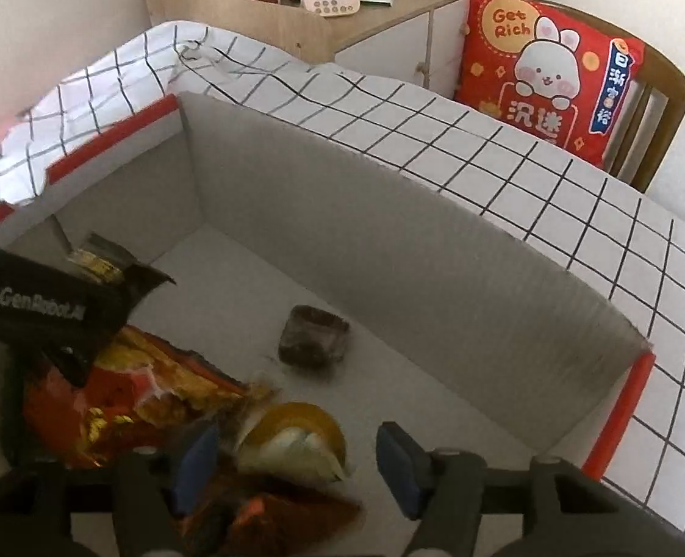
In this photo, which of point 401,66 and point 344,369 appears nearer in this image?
point 344,369

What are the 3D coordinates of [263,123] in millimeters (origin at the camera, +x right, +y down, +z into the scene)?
(-38, -79, 218)

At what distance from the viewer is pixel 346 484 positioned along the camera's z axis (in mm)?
197

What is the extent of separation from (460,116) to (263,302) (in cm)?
28.2

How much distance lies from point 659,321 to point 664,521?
14.2cm

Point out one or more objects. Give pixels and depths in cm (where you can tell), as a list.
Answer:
- wooden cabinet (369, 26): 53.0 cm
- box floor (430, 398): 22.8 cm
- round yellow packet (296, 438)
- small dark brown wrapped snack (314, 337): 22.8 cm
- red rabbit cushion (546, 69): 71.7 cm
- orange-red bag (125, 392): 16.8 cm

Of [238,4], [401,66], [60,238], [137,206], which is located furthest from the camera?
[401,66]

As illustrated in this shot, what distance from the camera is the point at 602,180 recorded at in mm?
365

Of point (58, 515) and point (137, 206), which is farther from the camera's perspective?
point (137, 206)

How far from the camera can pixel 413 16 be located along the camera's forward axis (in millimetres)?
600

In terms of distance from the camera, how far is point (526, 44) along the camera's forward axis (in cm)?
71.3

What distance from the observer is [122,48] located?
43.4cm

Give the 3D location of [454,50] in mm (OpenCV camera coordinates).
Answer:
(218, -436, 773)

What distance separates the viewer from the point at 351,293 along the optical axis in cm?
24.6

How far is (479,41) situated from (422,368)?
2.481 ft

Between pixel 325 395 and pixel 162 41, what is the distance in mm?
444

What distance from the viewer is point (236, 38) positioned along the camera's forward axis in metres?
0.48

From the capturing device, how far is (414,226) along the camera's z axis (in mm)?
190
